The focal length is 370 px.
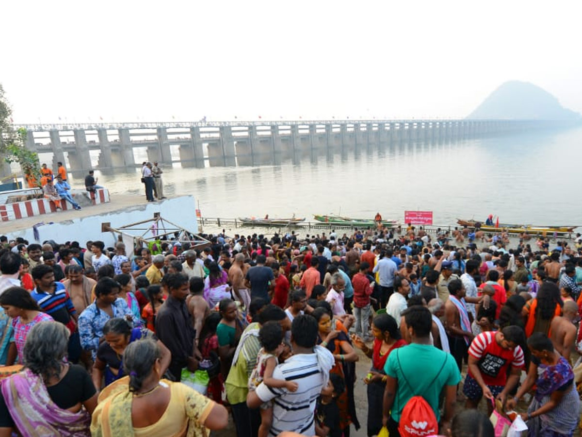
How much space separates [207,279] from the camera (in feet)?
16.2

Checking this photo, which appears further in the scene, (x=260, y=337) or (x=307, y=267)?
(x=307, y=267)

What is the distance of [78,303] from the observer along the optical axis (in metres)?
4.04

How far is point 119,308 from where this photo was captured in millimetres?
3328

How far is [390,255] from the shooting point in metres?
6.67

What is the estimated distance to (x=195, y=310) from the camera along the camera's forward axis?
3.60 meters

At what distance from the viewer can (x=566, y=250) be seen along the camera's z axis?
1166 centimetres

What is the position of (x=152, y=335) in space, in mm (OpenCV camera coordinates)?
(-1136, 957, 3070)

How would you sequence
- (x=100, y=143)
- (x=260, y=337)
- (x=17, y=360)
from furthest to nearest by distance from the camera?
(x=100, y=143), (x=17, y=360), (x=260, y=337)

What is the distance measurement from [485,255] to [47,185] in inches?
525

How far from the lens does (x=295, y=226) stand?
22641 mm

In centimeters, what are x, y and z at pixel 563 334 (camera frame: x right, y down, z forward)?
(241, 103, 331)

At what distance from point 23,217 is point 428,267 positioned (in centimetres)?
1194

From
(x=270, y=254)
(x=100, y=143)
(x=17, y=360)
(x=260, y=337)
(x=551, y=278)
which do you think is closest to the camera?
(x=260, y=337)

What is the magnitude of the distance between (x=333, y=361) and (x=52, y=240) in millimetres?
8739

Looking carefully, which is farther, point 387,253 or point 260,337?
point 387,253

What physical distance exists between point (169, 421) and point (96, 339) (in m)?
1.73

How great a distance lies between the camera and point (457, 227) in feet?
64.4

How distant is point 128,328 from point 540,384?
296cm

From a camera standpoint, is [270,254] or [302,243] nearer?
[270,254]

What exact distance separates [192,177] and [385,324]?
55495mm

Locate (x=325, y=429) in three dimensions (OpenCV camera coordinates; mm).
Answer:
(257, 1562, 2775)

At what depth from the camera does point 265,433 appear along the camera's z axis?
97.0 inches
